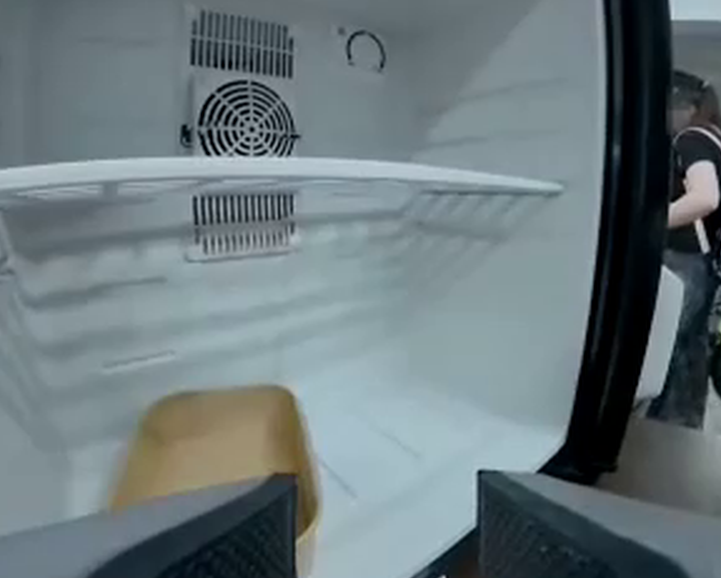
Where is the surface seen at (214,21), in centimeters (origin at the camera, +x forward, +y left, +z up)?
(25.8, 12.0, 21.2)

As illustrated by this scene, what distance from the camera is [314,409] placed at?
352mm

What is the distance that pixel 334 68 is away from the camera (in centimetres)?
32.7

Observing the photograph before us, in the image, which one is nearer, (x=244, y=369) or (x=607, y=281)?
(x=607, y=281)

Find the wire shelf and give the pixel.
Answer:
[221, 186]

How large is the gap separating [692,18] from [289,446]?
2663mm

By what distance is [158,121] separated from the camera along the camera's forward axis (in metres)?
0.252

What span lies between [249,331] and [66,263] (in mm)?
156

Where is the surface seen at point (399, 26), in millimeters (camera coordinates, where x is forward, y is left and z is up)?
(335, -34, 266)

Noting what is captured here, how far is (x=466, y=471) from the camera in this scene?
263 millimetres

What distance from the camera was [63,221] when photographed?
22.7cm

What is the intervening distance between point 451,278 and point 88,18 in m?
0.376

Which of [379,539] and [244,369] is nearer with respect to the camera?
[379,539]

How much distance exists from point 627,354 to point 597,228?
0.108 m

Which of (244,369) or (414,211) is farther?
(414,211)

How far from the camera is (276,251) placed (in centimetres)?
33.6

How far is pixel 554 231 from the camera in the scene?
278 mm

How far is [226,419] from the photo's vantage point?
0.289m
